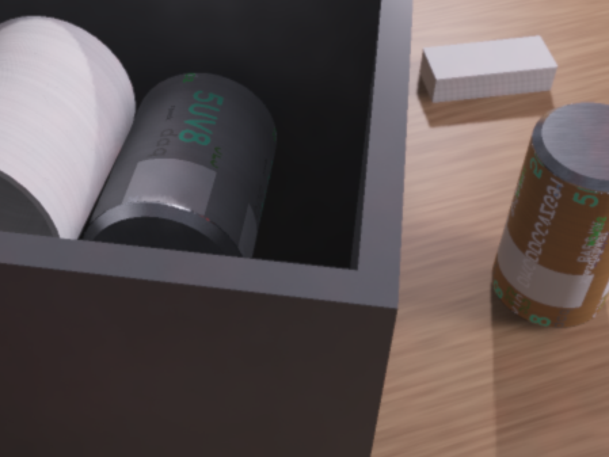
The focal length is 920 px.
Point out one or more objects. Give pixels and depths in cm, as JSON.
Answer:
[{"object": "can", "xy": [190, 170], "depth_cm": 39.5}, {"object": "block", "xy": [487, 68], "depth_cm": 68.1}]

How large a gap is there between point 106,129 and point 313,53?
0.374 ft

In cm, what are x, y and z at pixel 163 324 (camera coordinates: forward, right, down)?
(31.0, -4.8, 3.3)

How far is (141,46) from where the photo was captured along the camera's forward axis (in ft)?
1.505

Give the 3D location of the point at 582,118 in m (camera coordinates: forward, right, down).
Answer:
(0.497, 0.144, -0.057)

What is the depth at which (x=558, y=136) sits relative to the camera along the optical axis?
0.488m

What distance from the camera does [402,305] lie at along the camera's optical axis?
564 millimetres

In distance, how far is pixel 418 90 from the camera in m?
0.697

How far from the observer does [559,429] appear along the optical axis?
1.687 ft

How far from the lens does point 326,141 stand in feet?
1.624

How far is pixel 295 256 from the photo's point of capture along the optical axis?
57.0cm

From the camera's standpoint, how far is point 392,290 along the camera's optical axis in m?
0.293
